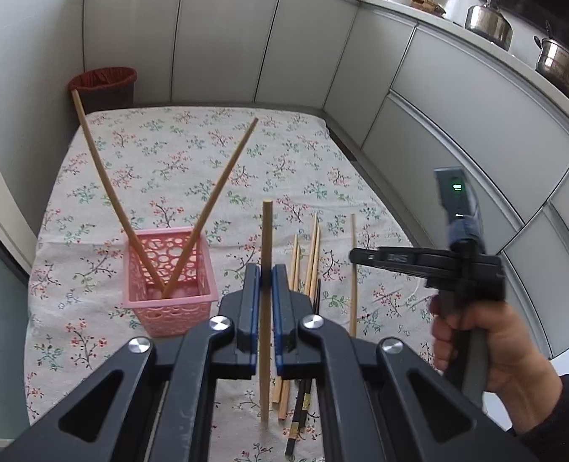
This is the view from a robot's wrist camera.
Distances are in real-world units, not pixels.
distance from the spot at pixel (66, 147) to the spot at pixel (266, 129) is roughly 0.69 m
Comparing the spot at pixel (154, 391) with the spot at pixel (66, 147), the nearer to the camera is the spot at pixel (154, 391).
Seen from the camera, the spot at pixel (373, 291) lies further off than the spot at pixel (133, 345) by about 0.29 m.
The z-distance from the camera to the spot at pixel (357, 201) is 0.48 m.
The Euclidean distance from the spot at pixel (388, 213) to the spot at pixel (154, 391) measures 0.50 m.
